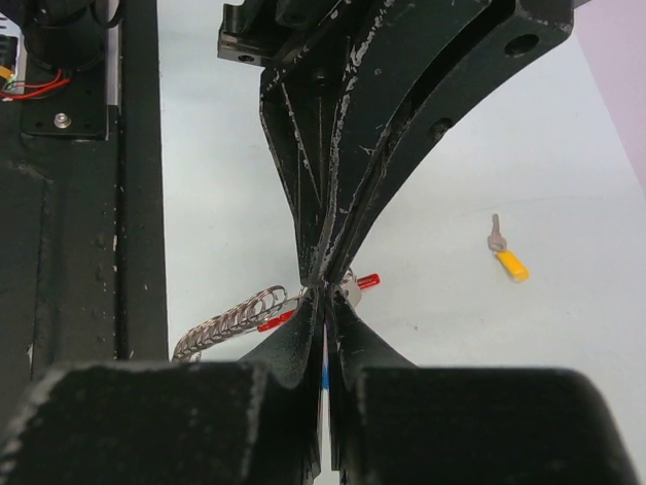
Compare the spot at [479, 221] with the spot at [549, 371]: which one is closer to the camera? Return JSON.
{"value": "spot at [549, 371]"}
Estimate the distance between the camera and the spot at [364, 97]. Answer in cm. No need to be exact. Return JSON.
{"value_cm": 11}
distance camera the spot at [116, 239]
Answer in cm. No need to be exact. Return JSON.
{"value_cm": 38}
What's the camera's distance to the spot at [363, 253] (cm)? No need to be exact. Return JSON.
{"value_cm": 44}
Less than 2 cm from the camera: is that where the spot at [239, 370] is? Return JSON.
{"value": false}
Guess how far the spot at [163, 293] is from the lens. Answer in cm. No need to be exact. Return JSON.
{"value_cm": 37}
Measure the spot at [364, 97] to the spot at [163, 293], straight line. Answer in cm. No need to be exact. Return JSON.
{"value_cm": 32}
